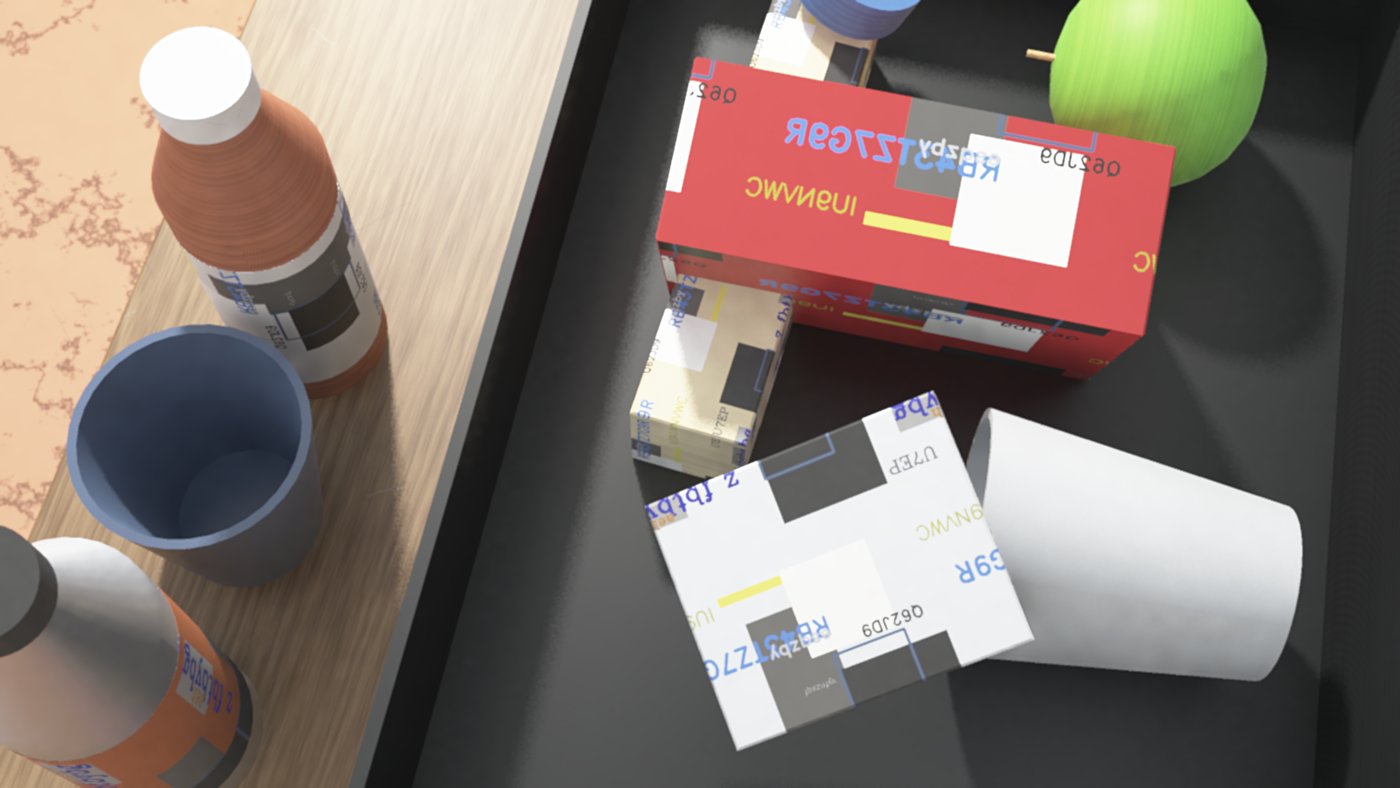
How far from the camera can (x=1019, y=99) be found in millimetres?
647

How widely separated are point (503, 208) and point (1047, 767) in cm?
28.5

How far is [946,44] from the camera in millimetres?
657

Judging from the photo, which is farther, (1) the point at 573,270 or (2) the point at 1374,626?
(1) the point at 573,270

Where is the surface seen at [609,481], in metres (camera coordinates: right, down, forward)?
(-0.032, 0.031, 0.581)

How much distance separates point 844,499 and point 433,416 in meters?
0.185

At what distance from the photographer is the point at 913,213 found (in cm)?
52.3

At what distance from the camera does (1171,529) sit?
499 mm

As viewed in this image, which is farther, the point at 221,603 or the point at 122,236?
the point at 122,236

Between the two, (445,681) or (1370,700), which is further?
(445,681)

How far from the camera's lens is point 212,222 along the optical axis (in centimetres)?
48.1

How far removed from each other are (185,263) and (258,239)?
0.142 metres

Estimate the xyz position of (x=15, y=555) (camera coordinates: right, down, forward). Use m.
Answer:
(-0.163, 0.038, 0.389)

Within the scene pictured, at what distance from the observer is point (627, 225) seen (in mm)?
621

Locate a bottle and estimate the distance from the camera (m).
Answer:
[261,211], 0.481 m

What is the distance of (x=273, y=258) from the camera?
0.498m

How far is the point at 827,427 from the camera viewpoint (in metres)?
0.590

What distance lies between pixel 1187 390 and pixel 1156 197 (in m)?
0.105

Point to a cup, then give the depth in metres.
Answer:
(1134, 556), 0.496 metres
